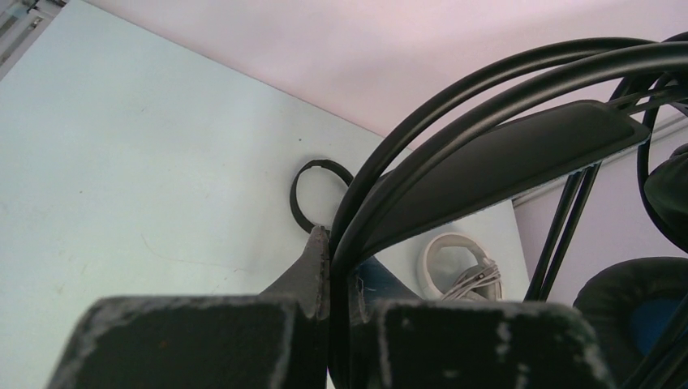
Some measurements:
I'm trying to tell which is farther from the camera, point (168, 259) or point (512, 222). Format: JSON

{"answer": "point (512, 222)"}

100 centimeters — is point (228, 126) closer than that to the camera? Format: JSON

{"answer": true}

Work out how far point (198, 80) is from the camera's viewpoint. [centimetres] Roughly is fine. Format: JSON

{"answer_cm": 64}

Between point (228, 126) and point (595, 268), how far is it in centimetres? Roughly is fine. Format: JSON

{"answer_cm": 87}

Please identify which of point (595, 268) and point (46, 226) is nearest the camera. Format: JSON

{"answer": "point (46, 226)"}

What's the distance to point (182, 374) from the camera position in centimetres? Roughly is fine. Format: JSON

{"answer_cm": 3}

Distance of point (198, 80) relative to point (168, 259) in centimetres? Roughly is fine. Format: JSON

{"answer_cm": 34}

